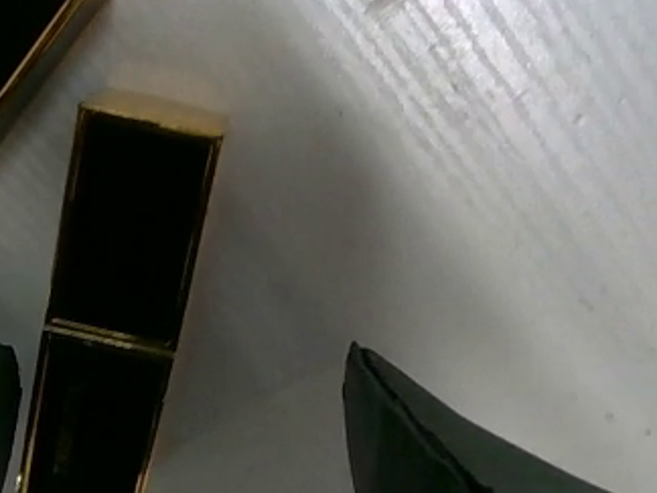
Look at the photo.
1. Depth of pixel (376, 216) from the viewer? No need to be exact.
around 0.15 m
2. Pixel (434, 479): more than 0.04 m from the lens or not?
yes
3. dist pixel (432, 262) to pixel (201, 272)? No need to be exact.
around 0.04 m
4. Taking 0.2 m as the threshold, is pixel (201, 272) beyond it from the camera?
no
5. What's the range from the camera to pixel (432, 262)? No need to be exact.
around 0.15 m
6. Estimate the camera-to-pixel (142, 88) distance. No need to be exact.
around 0.14 m
